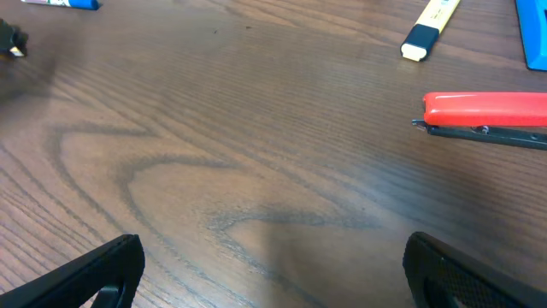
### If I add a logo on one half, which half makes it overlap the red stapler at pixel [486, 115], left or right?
Right.

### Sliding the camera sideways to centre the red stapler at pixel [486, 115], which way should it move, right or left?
Right.

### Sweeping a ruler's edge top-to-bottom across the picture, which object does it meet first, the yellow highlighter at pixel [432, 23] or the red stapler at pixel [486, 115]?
The yellow highlighter.

